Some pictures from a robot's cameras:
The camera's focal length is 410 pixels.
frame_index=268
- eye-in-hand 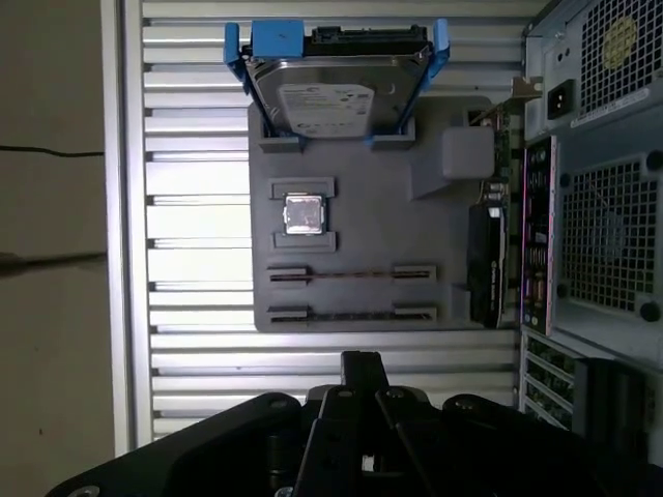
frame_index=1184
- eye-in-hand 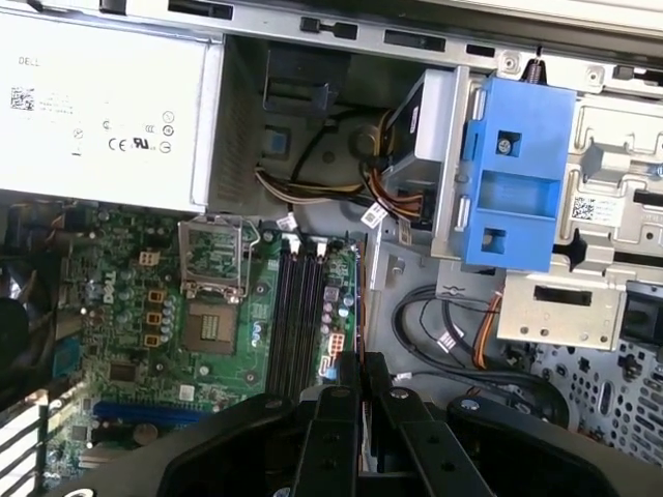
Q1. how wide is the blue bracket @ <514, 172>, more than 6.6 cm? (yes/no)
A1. no

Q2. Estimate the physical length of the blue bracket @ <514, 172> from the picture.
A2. 8.1 cm

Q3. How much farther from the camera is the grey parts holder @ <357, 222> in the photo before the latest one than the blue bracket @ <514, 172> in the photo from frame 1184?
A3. 18.2 cm

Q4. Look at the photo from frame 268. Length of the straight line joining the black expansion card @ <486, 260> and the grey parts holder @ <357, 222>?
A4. 11.4 cm

